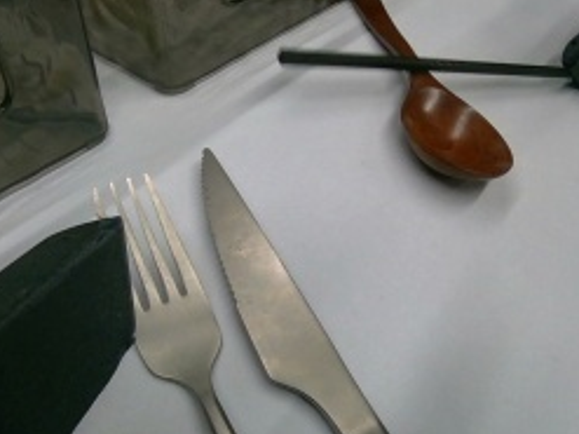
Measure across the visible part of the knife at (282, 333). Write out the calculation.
Actual size ~ 2.1 cm
Endpoints: (256, 350), (313, 314)
Size in the image = sqrt((313 - 256)**2 + (350 - 314)**2) = 67 px
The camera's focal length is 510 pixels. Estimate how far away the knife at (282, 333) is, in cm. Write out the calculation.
Distance from the camera = focal length * actual size / size in the image = 510 * 2.1 / 67 = 16.0 cm
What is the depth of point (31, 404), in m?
0.060
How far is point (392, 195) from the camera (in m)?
0.204
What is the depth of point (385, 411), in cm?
14.4
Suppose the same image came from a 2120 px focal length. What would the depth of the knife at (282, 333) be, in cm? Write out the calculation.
Distance from the camera = focal length * actual size / size in the image = 2120 * 2.1 / 67 = 66.4 cm
